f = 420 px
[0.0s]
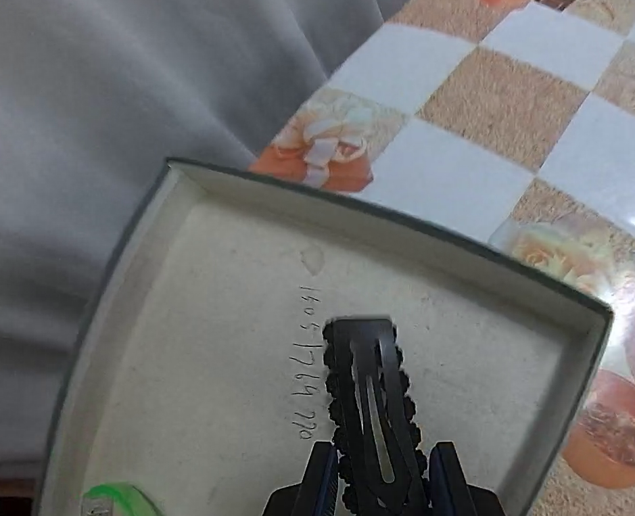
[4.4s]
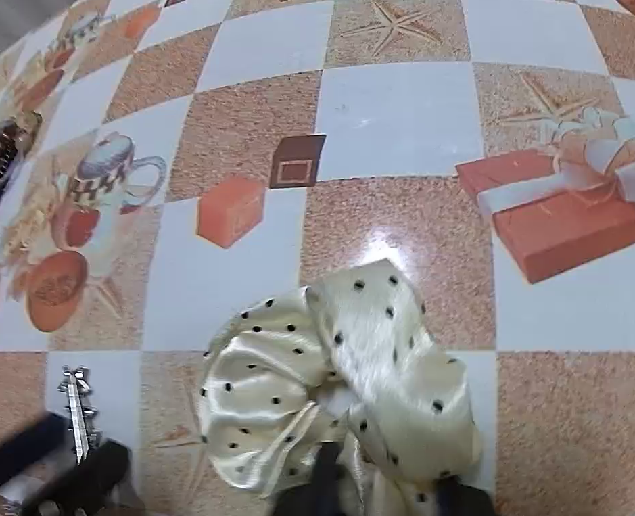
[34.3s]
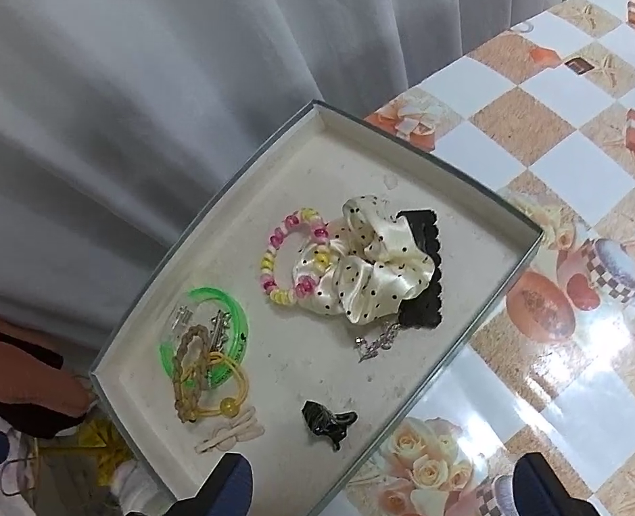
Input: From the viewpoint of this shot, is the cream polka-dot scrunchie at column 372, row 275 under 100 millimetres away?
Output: no
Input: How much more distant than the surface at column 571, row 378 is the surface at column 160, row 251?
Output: ~503 millimetres
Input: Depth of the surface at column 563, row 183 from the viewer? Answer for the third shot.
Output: ~271 millimetres
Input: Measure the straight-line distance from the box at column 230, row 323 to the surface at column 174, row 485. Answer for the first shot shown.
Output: ~85 millimetres
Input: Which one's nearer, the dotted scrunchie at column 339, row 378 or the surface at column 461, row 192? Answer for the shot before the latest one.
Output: the dotted scrunchie at column 339, row 378
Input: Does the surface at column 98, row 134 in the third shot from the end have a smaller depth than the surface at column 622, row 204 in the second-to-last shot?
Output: no
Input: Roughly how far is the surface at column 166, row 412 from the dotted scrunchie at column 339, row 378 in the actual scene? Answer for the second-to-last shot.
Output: ~77 millimetres
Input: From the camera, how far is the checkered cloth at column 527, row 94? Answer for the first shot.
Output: ~179 millimetres
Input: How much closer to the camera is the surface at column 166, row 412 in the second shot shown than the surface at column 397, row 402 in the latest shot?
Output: 103 millimetres
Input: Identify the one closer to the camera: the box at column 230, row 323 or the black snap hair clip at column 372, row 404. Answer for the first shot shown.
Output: the black snap hair clip
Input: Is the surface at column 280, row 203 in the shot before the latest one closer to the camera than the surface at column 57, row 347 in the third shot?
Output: yes
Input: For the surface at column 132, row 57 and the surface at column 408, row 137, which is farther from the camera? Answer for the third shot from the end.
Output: the surface at column 132, row 57
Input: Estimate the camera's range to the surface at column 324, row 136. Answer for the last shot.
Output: ~353 millimetres
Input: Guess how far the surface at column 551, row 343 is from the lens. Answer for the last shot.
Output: ~232 millimetres
